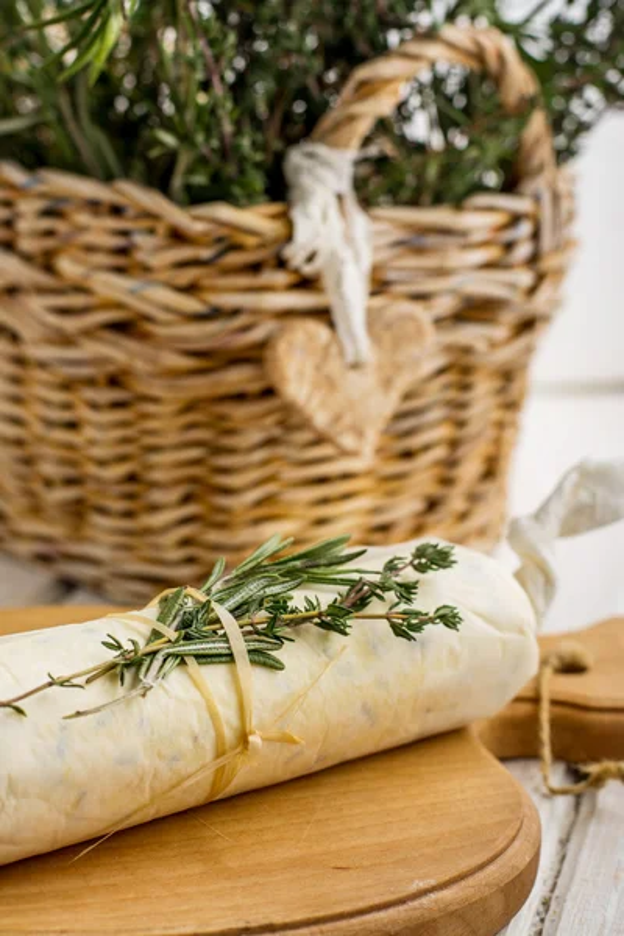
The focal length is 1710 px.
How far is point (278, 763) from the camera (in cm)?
50.8
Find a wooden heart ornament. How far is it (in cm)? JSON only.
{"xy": [343, 384], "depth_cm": 65.6}
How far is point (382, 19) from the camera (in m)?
0.665
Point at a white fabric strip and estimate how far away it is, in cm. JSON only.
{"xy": [331, 237], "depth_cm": 63.4}
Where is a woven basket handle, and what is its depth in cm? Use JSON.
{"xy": [421, 56], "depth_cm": 62.1}
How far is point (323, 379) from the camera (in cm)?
65.4
